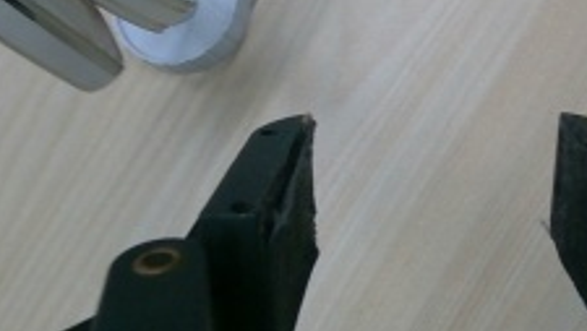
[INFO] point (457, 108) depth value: 235 mm
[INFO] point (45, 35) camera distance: 172 mm
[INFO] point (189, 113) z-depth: 268 mm
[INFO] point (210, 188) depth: 263 mm
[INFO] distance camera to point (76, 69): 185 mm
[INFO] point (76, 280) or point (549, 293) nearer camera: Point (549, 293)
